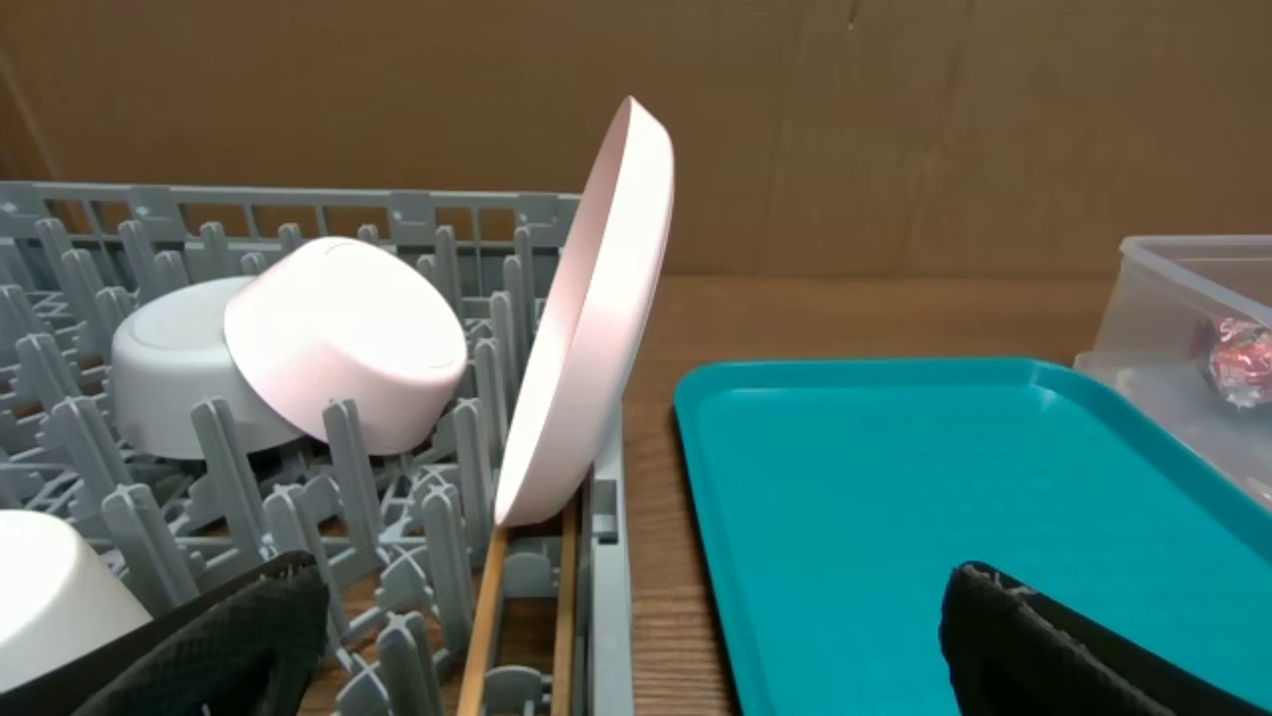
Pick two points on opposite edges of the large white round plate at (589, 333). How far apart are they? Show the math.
Actual span ≈ 14.7 cm
Edge pixels: (525, 524), (659, 122)
Apparent span = sqrt((659 - 525)^2 + (524 - 122)^2) = 424 px
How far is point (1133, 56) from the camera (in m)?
0.546
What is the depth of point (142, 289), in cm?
46.8
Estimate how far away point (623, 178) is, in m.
0.198
